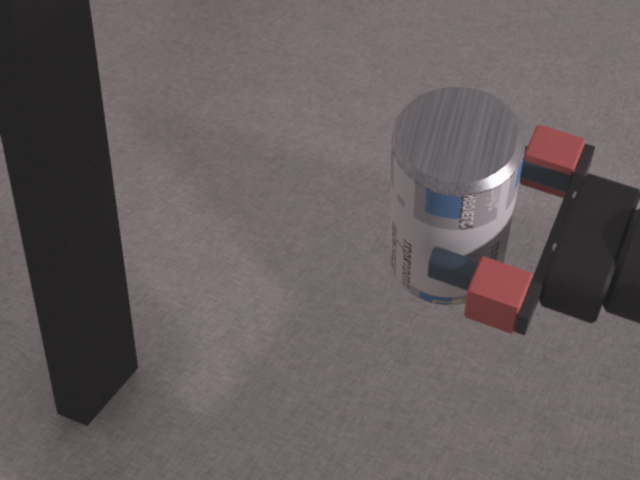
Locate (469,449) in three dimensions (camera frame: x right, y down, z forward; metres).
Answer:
(0.213, 0.298, 1.621)

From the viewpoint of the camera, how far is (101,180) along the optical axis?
4.883 ft

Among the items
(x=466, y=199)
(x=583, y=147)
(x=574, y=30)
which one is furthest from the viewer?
(x=574, y=30)

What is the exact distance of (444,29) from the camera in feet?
8.467

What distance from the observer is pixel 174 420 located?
1.660 m

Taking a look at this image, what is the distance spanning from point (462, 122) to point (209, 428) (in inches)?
45.54

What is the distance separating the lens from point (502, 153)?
0.554m

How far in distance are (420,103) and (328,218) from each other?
146.4 cm

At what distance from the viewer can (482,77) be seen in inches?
95.20

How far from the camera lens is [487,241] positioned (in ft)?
1.946

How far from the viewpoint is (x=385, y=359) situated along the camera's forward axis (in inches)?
69.30

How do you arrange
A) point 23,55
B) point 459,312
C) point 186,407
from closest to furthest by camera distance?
point 23,55 < point 186,407 < point 459,312

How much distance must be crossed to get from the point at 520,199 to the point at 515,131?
1547mm

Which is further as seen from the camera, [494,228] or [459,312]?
[459,312]

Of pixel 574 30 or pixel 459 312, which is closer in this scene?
pixel 459 312

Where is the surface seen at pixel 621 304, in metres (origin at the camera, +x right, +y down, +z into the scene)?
(0.152, 0.032, 0.572)

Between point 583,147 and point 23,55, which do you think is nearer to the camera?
point 583,147

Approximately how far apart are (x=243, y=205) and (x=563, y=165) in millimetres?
1484

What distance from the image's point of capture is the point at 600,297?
56.3 cm

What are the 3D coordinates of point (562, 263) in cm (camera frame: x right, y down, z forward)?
(12.1, 1.2, 56.6)

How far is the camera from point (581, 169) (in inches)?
23.98

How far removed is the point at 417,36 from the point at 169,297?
996mm
